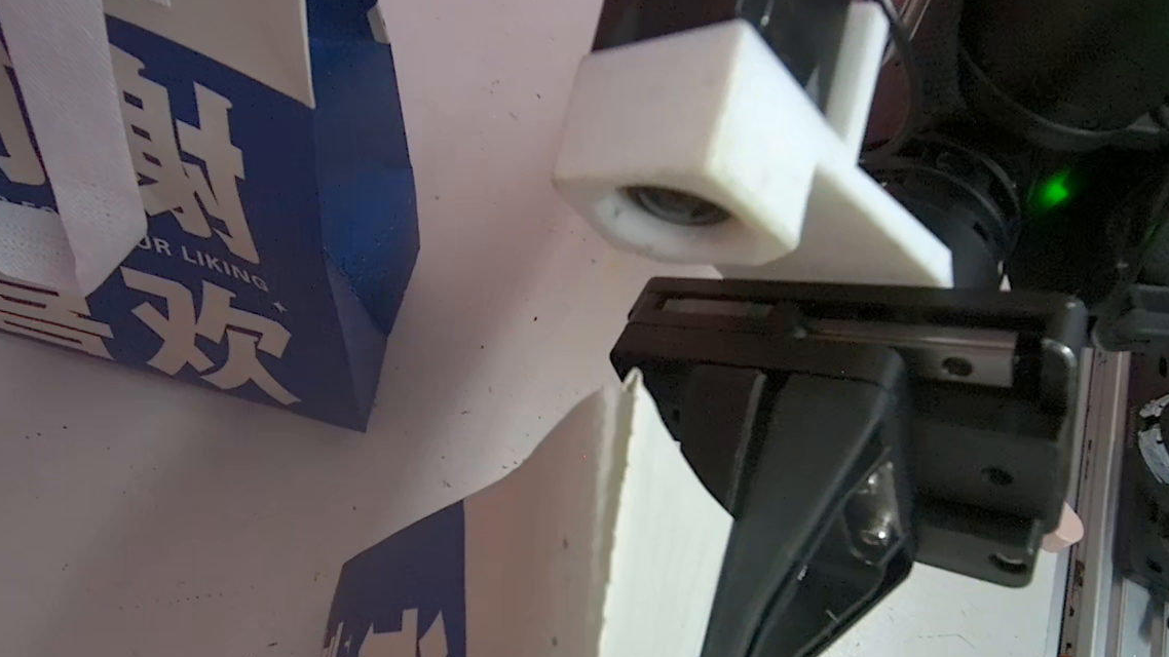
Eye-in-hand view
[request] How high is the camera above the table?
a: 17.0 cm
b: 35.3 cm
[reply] b
